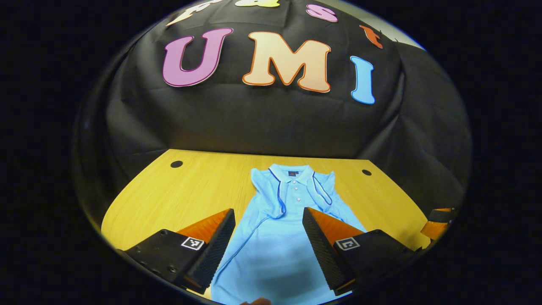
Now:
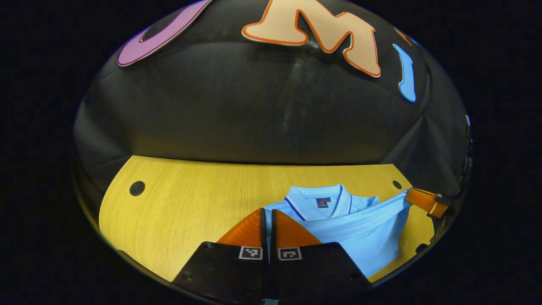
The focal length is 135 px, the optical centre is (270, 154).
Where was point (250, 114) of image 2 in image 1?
[249, 123]
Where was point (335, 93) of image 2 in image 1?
[295, 109]
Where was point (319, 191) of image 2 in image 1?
[291, 167]
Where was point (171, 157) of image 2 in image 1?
[201, 149]
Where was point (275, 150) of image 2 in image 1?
[264, 144]
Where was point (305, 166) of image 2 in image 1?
[285, 156]
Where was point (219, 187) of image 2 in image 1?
[231, 163]
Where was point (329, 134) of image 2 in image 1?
[297, 133]
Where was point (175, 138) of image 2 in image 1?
[207, 136]
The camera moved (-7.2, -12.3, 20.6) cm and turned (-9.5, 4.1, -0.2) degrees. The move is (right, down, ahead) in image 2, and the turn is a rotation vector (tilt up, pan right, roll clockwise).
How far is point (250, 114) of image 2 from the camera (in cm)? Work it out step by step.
In image 1: (249, 123)
Lens distortion: too large to triangulate
Estimated depth ~ 24.3 cm
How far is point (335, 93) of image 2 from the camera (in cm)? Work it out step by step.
In image 1: (295, 109)
Lens distortion: too large to triangulate
Estimated depth ~ 22.5 cm
